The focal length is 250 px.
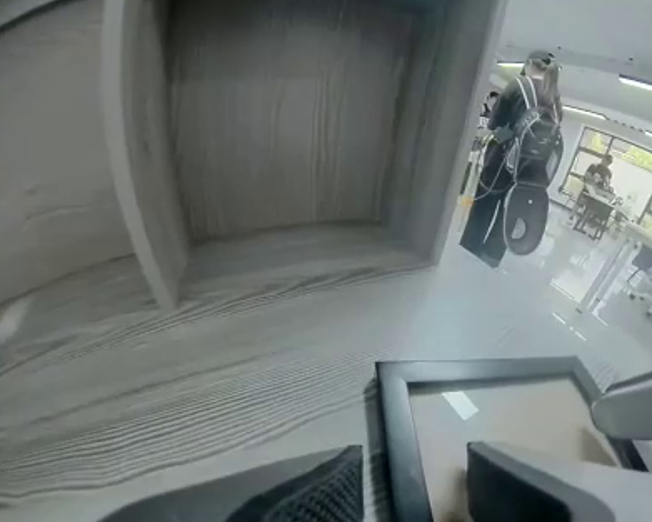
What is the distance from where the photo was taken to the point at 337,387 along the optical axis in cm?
12.9

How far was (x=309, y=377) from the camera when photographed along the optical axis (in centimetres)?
13.6

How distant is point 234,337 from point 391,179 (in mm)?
265

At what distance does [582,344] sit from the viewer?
0.450 ft

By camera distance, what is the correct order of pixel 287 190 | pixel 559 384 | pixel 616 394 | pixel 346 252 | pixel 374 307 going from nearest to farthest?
pixel 616 394 < pixel 559 384 < pixel 374 307 < pixel 346 252 < pixel 287 190

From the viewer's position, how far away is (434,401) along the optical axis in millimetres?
109

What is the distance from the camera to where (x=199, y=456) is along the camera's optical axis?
0.099 metres

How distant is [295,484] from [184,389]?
0.104 meters

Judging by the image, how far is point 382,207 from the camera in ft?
1.159

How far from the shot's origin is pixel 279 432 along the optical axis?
0.108 m

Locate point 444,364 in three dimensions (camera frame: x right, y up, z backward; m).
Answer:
(0.068, -0.060, -0.127)

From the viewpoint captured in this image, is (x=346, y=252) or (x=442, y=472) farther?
(x=346, y=252)

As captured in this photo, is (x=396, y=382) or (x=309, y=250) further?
(x=309, y=250)

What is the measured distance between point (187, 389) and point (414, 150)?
296mm

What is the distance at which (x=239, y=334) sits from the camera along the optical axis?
0.170 meters

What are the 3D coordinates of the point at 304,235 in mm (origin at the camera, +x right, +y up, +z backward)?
(-25, 29, -309)

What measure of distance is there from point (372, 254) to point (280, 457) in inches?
8.29

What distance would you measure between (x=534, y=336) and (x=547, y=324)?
0.032m

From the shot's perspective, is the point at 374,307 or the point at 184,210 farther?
the point at 184,210

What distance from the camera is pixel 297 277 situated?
22.9 cm

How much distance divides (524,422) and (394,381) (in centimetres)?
7.9

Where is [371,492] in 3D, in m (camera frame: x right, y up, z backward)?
(0.012, -0.096, -0.077)

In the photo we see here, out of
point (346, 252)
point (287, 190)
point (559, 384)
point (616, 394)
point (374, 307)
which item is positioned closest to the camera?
point (616, 394)
